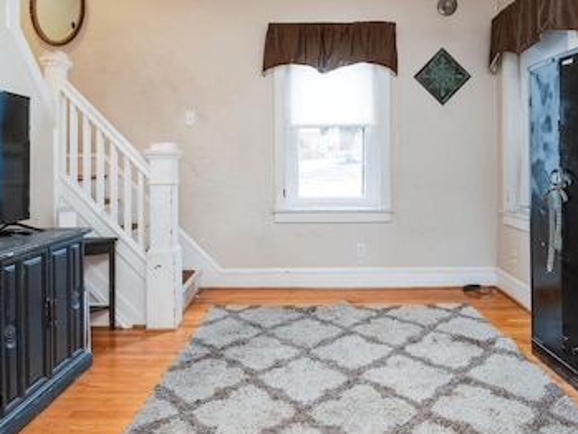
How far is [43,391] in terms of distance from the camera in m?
2.28

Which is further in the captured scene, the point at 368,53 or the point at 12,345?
the point at 368,53

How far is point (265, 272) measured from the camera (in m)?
4.19

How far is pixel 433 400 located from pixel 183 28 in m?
3.47

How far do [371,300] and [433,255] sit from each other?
0.78 metres

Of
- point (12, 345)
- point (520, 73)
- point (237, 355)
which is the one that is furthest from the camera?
point (520, 73)

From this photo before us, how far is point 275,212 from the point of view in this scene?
4.13 meters

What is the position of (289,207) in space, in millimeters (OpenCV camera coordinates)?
(6, -102, 4133)

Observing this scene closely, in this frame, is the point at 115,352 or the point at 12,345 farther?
the point at 115,352

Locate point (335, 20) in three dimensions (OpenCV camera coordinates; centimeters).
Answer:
(42, -176, 391)

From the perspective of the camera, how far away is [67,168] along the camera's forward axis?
3.53m

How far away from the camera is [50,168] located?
10.1 ft

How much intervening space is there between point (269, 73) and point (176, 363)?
249cm

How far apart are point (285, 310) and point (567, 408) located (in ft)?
6.29

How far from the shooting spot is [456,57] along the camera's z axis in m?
3.89

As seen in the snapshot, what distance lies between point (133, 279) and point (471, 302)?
2574 millimetres

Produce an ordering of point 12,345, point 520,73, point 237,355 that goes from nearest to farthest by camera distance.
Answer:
point 12,345
point 237,355
point 520,73

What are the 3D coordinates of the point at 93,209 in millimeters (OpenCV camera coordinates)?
(-1338, -69, 3214)

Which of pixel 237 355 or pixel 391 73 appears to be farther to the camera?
pixel 391 73

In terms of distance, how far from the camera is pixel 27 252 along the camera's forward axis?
84.0 inches

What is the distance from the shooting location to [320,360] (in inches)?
107

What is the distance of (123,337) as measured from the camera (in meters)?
3.16

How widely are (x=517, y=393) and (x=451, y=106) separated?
2500 millimetres
